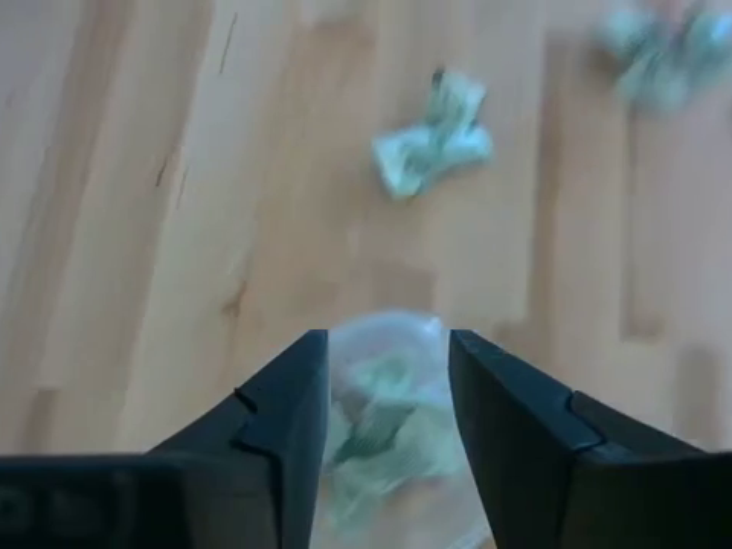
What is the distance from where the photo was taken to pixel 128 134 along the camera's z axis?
24.9 centimetres

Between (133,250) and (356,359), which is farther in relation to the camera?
(133,250)

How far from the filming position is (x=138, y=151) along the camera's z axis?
0.247 meters

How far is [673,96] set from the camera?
24.5 centimetres

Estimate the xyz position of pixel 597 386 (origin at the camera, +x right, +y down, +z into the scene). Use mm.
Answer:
(102, 49, 221)

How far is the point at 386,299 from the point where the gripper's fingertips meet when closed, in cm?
12.1

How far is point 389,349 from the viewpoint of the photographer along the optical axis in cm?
21.1

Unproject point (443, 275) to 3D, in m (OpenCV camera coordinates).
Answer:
(0.036, 0.000, 0.233)

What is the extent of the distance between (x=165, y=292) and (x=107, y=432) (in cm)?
6.8

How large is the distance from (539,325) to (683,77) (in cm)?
14.8

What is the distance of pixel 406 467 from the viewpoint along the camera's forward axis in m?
0.204

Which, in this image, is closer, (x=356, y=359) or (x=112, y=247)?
(x=356, y=359)

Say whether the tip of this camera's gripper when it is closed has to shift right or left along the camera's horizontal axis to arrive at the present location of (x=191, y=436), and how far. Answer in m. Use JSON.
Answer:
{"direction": "left", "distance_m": 0.029}

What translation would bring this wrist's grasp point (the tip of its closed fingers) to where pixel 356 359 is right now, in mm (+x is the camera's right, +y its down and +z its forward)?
(-12, 18, 101)

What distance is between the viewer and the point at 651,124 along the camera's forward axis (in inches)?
9.73

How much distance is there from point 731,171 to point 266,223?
225 millimetres

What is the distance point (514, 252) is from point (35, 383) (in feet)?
0.756

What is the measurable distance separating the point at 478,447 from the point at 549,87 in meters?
0.216

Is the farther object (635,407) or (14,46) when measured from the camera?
(14,46)

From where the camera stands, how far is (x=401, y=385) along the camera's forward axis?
0.675 feet

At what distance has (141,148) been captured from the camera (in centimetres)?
24.8

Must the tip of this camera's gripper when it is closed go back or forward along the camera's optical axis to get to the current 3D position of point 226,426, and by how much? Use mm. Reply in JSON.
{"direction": "back", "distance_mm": 46}

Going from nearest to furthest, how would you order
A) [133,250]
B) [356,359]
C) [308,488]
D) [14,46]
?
[308,488] → [356,359] → [133,250] → [14,46]

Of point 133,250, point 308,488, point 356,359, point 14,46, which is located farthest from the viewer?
point 14,46

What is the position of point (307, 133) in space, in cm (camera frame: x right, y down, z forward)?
(-3.0, -7.1, 24.8)

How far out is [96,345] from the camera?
8.95 inches

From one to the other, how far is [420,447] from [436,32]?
8.09 inches
